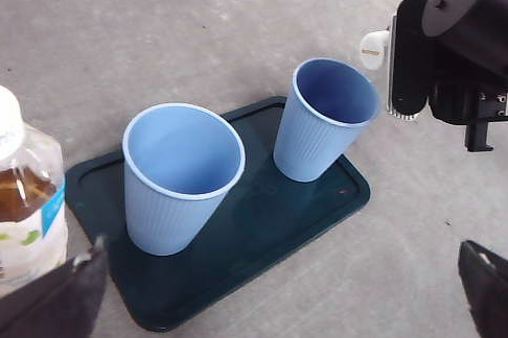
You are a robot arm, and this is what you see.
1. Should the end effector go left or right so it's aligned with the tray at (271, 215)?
left
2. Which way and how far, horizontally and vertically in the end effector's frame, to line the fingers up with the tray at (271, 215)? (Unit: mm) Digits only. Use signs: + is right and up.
[-14, -151]
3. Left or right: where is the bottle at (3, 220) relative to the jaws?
left
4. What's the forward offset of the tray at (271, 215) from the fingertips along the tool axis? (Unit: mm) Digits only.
293
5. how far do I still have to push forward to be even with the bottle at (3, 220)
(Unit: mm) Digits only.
72
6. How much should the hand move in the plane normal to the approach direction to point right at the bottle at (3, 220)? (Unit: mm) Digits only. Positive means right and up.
[-119, -30]
